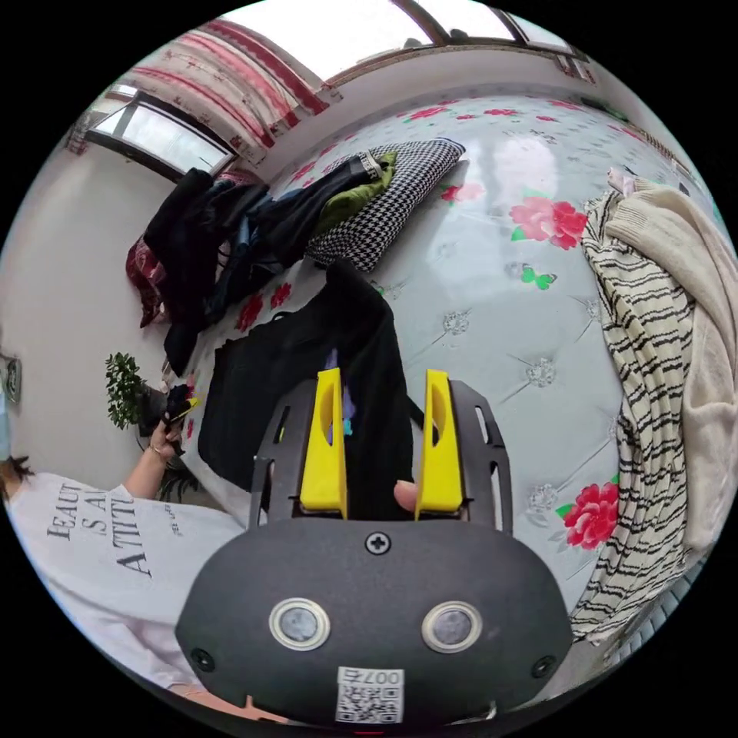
Compared with the point at (326, 258), the point at (234, 294) is farther from the lens by 27 centimetres.
In this image, the depth of the point at (229, 214) is roughly 50 centimetres.
Looking at the point at (192, 251) and the point at (488, 345), the one further back is the point at (192, 251).
In camera coordinates, the point at (516, 277) has a depth of 31 centimetres.
The distance between the lens and the point at (446, 307) is 36 centimetres.
The point at (488, 345) and the point at (234, 294) are 96 centimetres apart.
